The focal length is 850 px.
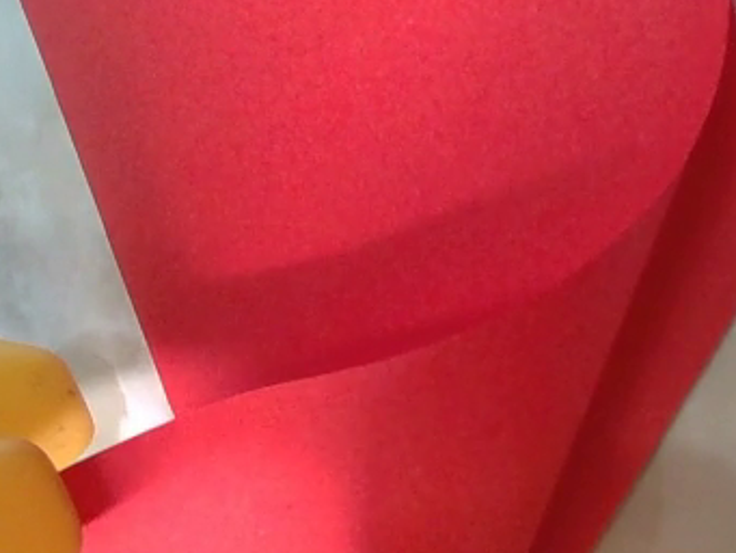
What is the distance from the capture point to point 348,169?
0.094 metres

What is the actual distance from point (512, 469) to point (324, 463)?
0.028 meters

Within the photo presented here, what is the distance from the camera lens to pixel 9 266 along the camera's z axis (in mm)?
163

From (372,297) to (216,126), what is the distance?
3.1 cm

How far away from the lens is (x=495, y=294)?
0.275ft

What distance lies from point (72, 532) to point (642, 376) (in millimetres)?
72

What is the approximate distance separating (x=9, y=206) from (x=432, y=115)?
0.326ft

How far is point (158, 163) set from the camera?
119 millimetres

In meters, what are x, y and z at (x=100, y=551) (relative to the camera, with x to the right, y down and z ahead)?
(-0.044, 0.046, 0.143)

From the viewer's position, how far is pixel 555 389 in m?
0.080

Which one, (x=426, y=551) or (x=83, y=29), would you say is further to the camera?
(x=83, y=29)

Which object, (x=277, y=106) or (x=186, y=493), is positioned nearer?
(x=277, y=106)

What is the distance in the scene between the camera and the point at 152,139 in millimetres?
119

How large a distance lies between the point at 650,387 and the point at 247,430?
0.193ft

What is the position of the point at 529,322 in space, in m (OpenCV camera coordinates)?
(0.016, 0.004, 0.081)

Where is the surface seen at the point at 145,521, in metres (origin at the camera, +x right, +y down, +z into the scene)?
(-0.035, 0.039, 0.135)

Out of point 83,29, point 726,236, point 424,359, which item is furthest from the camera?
point 83,29

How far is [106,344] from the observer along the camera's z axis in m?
0.144

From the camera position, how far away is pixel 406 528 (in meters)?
0.098

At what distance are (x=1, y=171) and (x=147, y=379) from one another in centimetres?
4.8

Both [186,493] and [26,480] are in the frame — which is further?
[186,493]

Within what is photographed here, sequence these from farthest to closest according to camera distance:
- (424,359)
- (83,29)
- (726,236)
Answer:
1. (83,29)
2. (424,359)
3. (726,236)

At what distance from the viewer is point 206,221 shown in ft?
0.377
